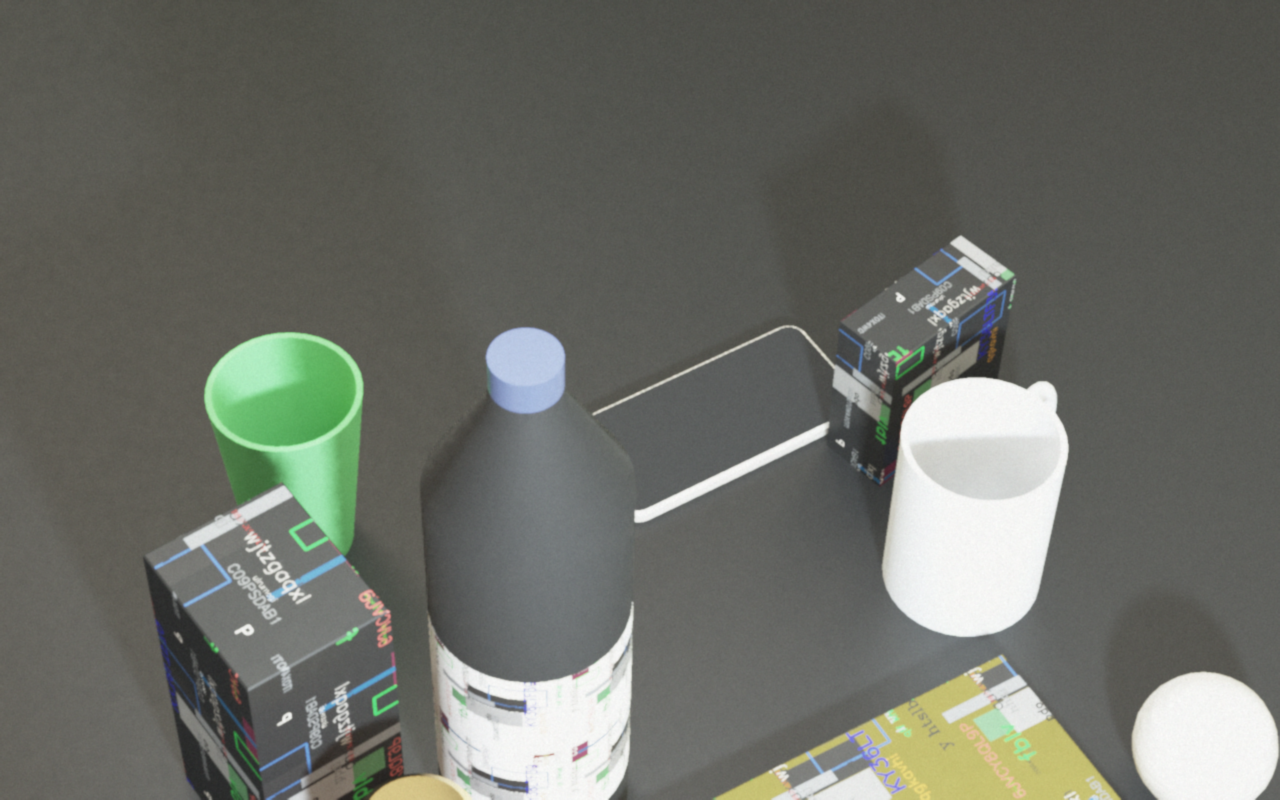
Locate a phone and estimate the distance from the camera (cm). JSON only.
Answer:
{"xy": [723, 418], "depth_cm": 142.6}

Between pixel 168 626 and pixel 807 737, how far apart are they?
0.321 m

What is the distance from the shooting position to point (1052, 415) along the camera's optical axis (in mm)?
1305

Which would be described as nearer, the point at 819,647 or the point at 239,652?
the point at 239,652

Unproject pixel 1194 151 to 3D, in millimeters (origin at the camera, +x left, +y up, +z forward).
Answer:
(-321, 144, 1576)

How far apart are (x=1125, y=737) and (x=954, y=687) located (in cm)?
8.7

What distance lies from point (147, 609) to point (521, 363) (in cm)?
38.2

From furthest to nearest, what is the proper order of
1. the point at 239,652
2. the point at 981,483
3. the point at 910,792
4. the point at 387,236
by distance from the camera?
the point at 387,236 > the point at 981,483 > the point at 910,792 > the point at 239,652

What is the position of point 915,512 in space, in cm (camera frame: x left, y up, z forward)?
(-13.2, -5.4, 129.8)

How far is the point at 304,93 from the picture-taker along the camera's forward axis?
1593 millimetres

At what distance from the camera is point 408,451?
55.81 inches

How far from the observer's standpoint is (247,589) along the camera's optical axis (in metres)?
1.140

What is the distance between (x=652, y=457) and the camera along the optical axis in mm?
1407

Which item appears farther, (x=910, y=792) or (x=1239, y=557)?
(x=1239, y=557)

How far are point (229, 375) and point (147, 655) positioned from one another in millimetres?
144

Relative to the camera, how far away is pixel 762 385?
1441 millimetres

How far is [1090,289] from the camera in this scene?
1503 mm

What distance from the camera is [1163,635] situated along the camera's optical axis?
135.0 cm
